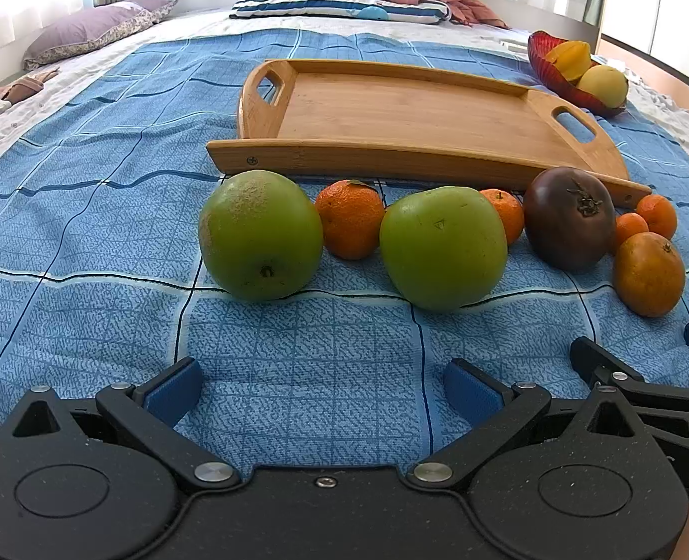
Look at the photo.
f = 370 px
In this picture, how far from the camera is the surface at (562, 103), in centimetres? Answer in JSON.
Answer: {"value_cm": 36.6}
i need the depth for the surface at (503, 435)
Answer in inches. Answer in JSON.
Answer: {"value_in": 2.8}
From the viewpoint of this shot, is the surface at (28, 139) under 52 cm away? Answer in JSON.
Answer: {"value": true}
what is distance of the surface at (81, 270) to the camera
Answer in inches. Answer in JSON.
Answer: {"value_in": 7.0}
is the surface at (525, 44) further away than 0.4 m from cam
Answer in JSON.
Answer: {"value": true}
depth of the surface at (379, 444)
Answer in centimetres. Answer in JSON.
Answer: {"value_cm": 12.9}
